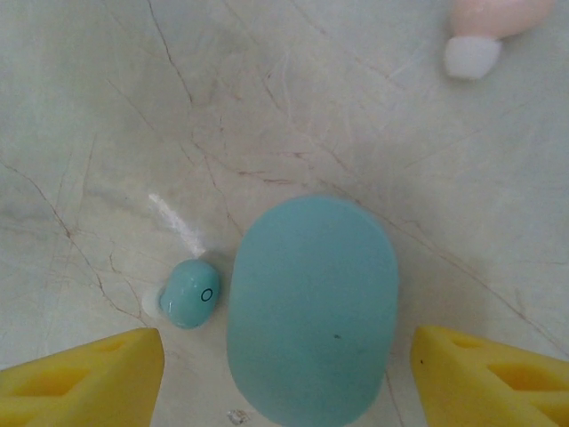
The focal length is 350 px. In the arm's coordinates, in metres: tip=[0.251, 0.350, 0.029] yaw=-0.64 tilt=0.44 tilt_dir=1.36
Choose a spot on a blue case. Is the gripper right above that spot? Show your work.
Blue case: at (311, 307)
Going straight down, the gripper lands at: (285, 346)
Gap right in the picture ~ 0.007 m
Gap up in the picture ~ 0.014 m
Picture right, in the arm's axes = (cos(yaw), sin(yaw)) = (cos(-0.64), sin(-0.64)) = (0.802, -0.597)
Picture up, in the arm's axes = (-sin(yaw), cos(yaw)) = (0.597, 0.802)
Move = gap right * picture right + gap up * picture up = 0.007 * (0.802, -0.597) + 0.014 * (0.597, 0.802) = (0.014, 0.007) m
Goal = tip + move = (0.251, 0.350) + (0.014, 0.007) = (0.265, 0.357) m
Distance to move = sqrt(0.014**2 + 0.007**2) = 0.016 m
Lined up (within 0.02 m)? 0.016 < 0.02, so yes
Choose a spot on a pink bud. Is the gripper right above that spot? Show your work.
Pink bud: at (498, 16)
Going straight down, the gripper lands at: (285, 346)
Gap right in the picture ~ 0.050 m
Gap up in the picture ~ 0.081 m
Picture right, in the arm's axes = (cos(yaw), sin(yaw)) = (cos(-0.64), sin(-0.64)) = (0.802, -0.597)
Picture up, in the arm's axes = (-sin(yaw), cos(yaw)) = (0.597, 0.802)
Move = gap right * picture right + gap up * picture up = 0.050 * (0.802, -0.597) + 0.081 * (0.597, 0.802) = (0.088, 0.035) m
Goal = tip + move = (0.251, 0.350) + (0.088, 0.035) = (0.339, 0.385) m
Distance to move = sqrt(0.088**2 + 0.035**2) = 0.095 m
Lined up (within 0.02 m)? 0.095 >= 0.02, so no
